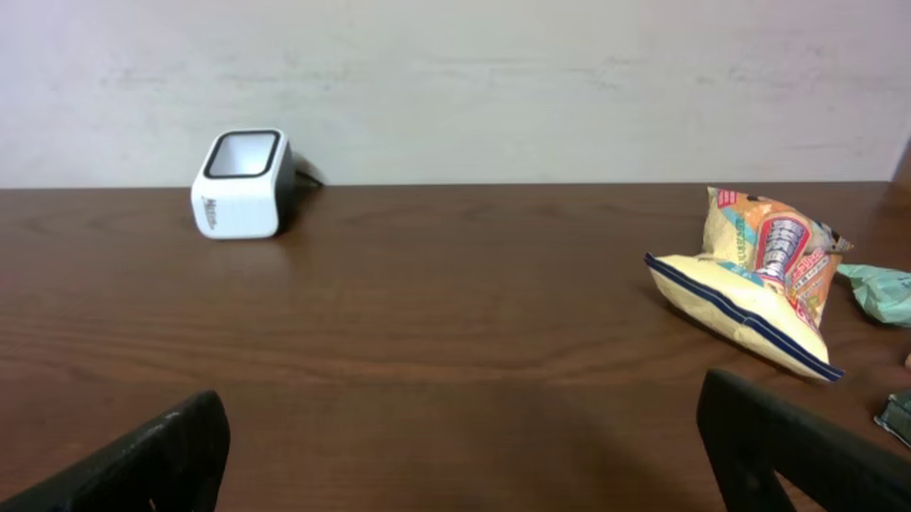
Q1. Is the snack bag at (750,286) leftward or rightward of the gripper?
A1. Right

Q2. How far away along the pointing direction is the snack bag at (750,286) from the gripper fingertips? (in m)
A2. 0.215 m

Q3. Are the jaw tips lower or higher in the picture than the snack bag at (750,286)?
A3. Lower

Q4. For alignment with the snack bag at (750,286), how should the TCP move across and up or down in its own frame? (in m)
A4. 0.210 m to the right / 0.084 m down

